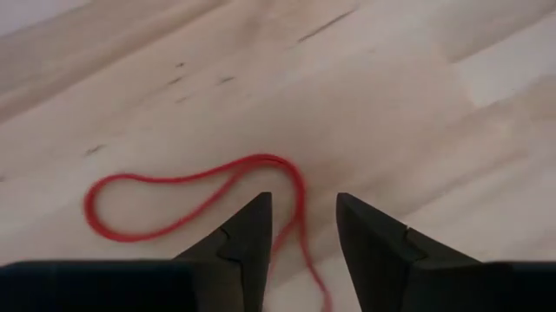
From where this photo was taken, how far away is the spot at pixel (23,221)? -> Looks like 11.4 centimeters.
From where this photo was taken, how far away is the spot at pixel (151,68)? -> Looks like 11.5 centimeters.
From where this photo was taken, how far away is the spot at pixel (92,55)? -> Looks like 11.3 centimeters.
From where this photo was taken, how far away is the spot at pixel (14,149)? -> Looks like 11.2 centimeters.
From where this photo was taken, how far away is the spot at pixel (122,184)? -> Looks like 11.5 centimeters.
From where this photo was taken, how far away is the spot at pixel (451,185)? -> Looks like 12.3 centimeters.
